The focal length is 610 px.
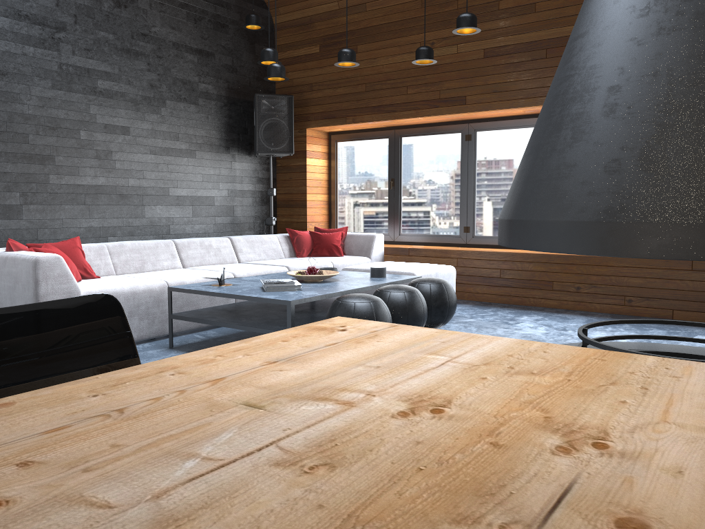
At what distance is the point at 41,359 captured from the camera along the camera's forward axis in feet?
3.14

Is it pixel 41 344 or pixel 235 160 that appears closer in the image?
pixel 41 344

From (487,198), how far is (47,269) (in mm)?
4580

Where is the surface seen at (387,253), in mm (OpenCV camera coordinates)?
(399, -116, 7011)

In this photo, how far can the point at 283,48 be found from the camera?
7667mm

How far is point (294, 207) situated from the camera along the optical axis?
25.5ft

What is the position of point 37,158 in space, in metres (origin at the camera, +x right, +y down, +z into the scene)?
(-2.76, -0.92, 5.35)

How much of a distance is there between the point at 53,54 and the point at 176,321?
9.10 feet

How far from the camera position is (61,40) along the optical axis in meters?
5.48

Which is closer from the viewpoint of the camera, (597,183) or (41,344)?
(41,344)

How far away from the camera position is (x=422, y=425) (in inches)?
27.6

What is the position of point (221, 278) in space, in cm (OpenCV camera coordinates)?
(-93, 11, 432)

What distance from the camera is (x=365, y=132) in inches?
299

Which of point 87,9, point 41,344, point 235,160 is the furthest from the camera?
point 235,160

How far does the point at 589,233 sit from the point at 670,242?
0.63ft

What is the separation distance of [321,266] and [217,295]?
2.19 metres

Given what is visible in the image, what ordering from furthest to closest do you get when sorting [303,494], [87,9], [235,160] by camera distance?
[235,160] > [87,9] > [303,494]

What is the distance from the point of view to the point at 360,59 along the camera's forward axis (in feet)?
23.1

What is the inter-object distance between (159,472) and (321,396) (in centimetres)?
27

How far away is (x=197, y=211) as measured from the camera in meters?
6.85

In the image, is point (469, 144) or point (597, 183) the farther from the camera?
point (469, 144)

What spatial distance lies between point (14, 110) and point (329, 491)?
5639mm

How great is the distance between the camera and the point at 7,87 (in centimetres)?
512
